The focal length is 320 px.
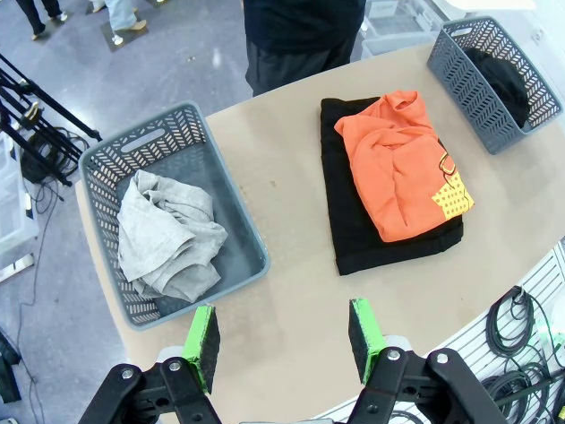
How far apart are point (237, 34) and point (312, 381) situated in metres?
1.910

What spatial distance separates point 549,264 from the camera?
2.285 feet

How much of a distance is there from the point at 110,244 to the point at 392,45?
6.034 feet

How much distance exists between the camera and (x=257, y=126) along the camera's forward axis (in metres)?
0.618

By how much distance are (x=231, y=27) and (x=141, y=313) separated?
1889 millimetres

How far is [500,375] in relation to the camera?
618 mm

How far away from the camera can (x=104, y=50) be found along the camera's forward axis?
5.772ft

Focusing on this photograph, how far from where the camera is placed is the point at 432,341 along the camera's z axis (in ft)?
1.696

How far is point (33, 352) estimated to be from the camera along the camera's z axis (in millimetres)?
1246

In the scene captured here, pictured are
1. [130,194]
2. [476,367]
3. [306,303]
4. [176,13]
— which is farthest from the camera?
[176,13]

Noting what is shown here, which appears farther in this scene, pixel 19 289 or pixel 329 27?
pixel 19 289

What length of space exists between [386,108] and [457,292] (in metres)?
0.370

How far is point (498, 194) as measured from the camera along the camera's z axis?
1.952 ft

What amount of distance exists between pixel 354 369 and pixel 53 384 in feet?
5.310

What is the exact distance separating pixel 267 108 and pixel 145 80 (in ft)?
4.655

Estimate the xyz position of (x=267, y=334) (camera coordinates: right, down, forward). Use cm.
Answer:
(-2.5, 20.6, 51.8)

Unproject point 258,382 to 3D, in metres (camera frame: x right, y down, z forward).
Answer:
(-0.041, 0.288, 0.496)

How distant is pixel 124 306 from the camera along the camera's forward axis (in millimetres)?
413

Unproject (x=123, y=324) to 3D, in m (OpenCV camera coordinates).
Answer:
(-0.288, 0.202, 0.514)

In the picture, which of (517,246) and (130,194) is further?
(517,246)

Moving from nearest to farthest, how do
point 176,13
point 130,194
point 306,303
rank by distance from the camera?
1. point 130,194
2. point 306,303
3. point 176,13

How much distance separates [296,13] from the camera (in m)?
0.670

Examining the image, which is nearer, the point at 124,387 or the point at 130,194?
the point at 124,387
